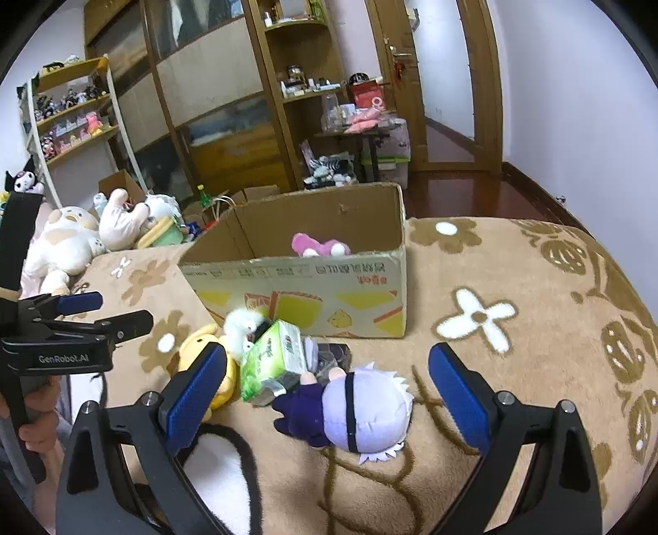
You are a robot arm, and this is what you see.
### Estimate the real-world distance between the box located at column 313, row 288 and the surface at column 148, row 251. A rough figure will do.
626 mm

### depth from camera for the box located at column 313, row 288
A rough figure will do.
229 mm

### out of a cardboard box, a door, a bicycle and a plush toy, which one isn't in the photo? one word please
bicycle

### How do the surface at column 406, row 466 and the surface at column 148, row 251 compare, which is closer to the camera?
the surface at column 406, row 466

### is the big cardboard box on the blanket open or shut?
open at the top

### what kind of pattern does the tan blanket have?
flowers and leaves

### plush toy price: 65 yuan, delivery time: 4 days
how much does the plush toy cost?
the plush toy costs 65 yuan.

